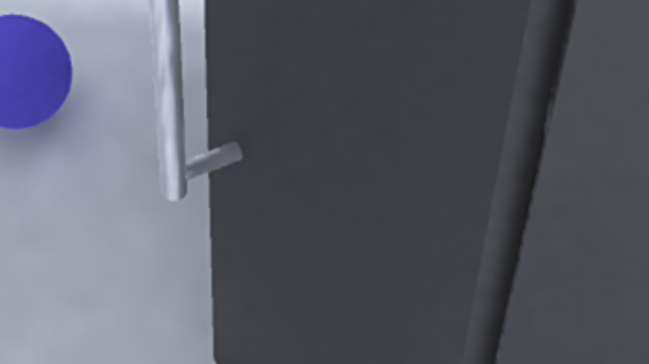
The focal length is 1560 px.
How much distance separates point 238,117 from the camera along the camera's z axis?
640mm

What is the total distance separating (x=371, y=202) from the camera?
21.42 inches

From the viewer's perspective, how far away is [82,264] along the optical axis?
0.862 meters

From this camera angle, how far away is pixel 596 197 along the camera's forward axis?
0.454m

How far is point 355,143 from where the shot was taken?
53.8cm

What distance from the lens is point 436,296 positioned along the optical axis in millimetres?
523

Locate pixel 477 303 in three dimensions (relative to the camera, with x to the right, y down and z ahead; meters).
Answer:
(0.049, 0.039, 0.500)

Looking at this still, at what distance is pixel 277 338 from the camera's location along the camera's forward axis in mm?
704

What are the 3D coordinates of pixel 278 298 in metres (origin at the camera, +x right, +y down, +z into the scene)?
(-0.020, 0.051, 0.680)

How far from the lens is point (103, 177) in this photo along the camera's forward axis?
902 millimetres
